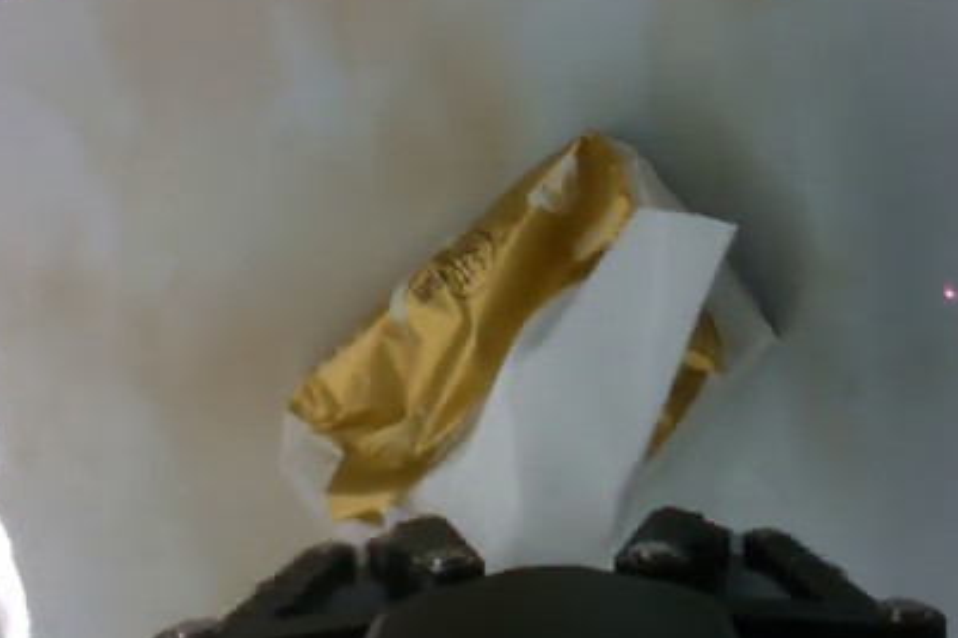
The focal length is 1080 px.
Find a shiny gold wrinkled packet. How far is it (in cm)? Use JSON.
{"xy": [388, 400], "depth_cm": 34.4}
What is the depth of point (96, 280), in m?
0.37
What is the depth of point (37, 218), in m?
0.37
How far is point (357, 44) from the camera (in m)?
0.36
